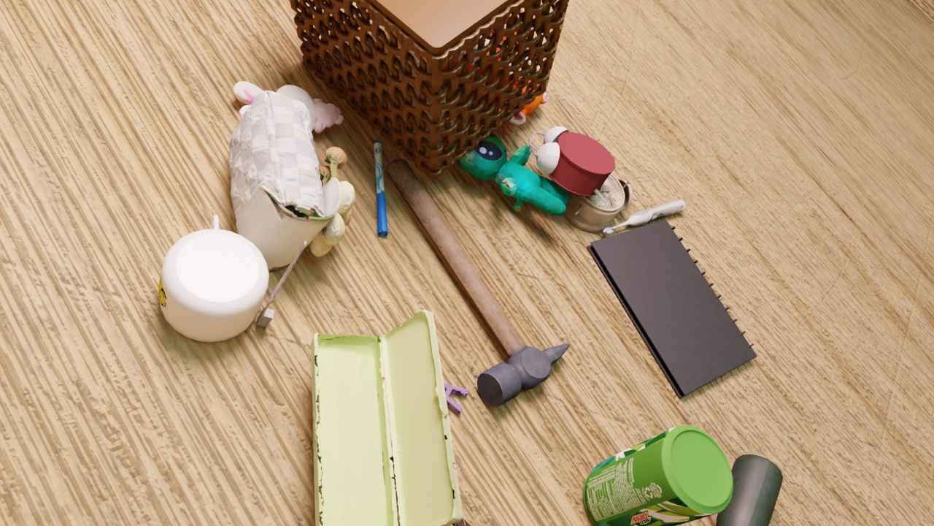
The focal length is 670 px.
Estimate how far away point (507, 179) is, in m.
0.838
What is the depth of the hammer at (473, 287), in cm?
78.7
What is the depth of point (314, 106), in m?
0.777
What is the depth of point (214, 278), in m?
0.600
